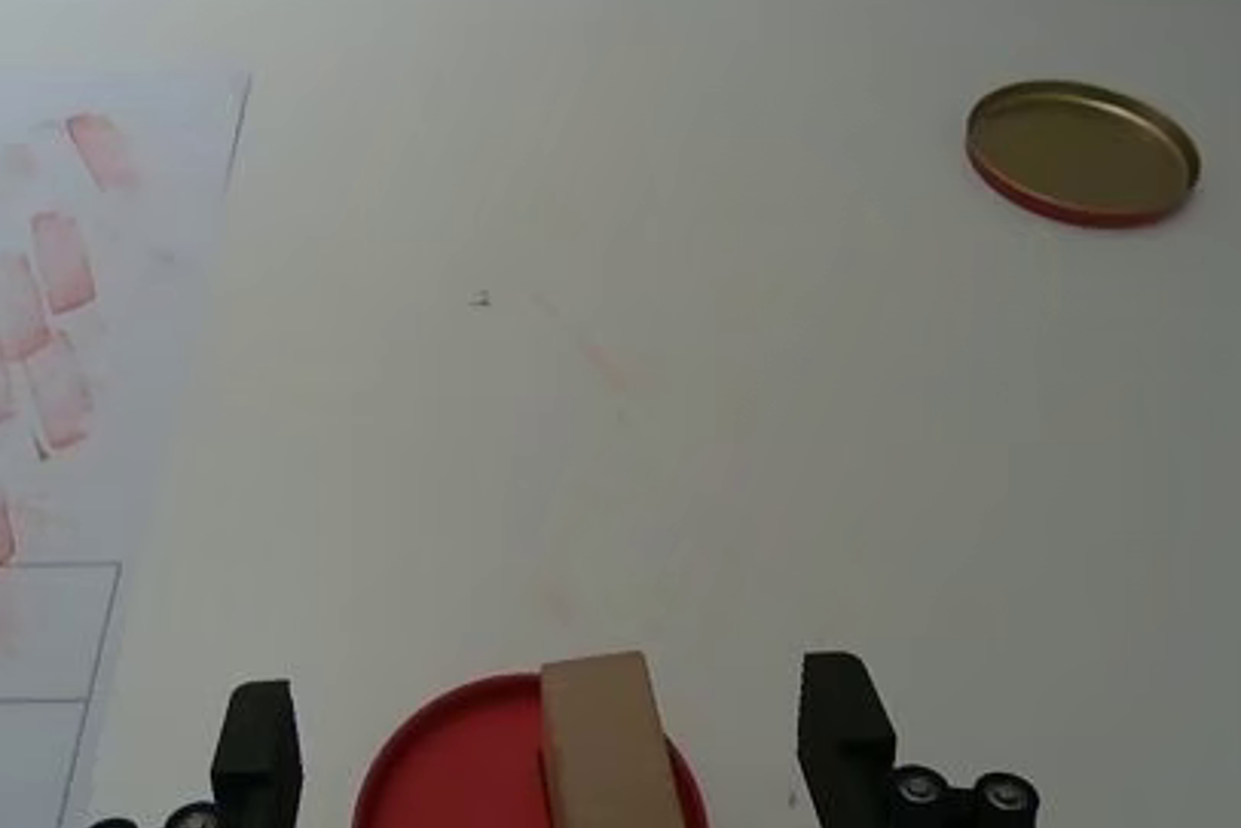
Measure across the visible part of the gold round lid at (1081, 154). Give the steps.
True size ≈ 6.5 cm
Edges: (971, 117), (1194, 192)
Size in the image = √((1194 - 971)² + (192 - 117)²) = 235 px
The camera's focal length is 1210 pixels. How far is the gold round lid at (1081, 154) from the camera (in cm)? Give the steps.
Depth = focal length · true size / size in the image = 1210 · 6.5 / 235 = 33.5 cm
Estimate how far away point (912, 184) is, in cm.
34.4
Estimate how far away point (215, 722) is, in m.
0.246
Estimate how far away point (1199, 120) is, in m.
0.363
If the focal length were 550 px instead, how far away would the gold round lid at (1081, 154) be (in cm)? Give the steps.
Depth = focal length · true size / size in the image = 550 · 6.5 / 235 = 15.2 cm
